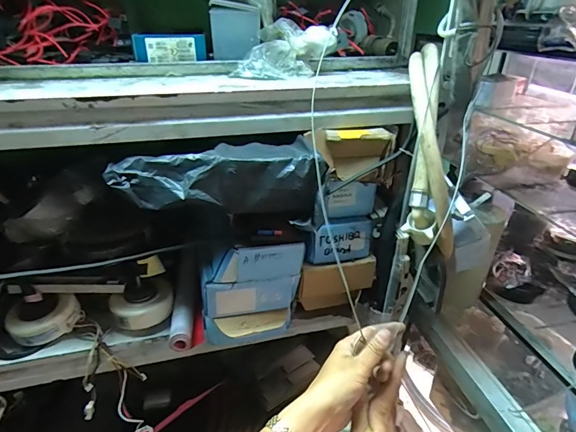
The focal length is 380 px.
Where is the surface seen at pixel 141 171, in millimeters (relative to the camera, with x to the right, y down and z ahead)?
(-161, -49, 415)

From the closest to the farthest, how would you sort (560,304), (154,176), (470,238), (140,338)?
(154,176) < (470,238) < (140,338) < (560,304)

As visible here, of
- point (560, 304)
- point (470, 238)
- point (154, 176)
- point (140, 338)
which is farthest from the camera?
point (560, 304)

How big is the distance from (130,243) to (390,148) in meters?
0.418

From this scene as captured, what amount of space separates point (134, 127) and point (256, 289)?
0.252 metres

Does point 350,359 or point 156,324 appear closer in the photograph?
point 350,359

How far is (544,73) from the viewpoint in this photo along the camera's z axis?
0.756 meters

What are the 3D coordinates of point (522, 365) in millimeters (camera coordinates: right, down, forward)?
(457, 293, 734)

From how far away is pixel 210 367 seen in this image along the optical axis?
0.799 metres

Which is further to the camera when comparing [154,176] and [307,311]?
[307,311]

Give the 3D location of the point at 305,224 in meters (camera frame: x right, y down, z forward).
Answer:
(0.021, 0.010, 0.437)

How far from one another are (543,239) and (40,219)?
0.832m

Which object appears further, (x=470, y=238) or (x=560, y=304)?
(x=560, y=304)

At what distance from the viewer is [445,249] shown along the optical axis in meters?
0.475

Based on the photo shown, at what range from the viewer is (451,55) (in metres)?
0.445

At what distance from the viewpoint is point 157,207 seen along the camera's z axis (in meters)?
0.423

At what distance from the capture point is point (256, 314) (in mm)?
525

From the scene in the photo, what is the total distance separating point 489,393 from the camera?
51.3 centimetres

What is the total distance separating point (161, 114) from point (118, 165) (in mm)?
73

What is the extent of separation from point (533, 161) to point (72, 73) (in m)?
0.743

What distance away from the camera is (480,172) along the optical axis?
27.59 inches

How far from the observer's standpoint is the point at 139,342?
21.65 inches

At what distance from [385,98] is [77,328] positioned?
0.527 m
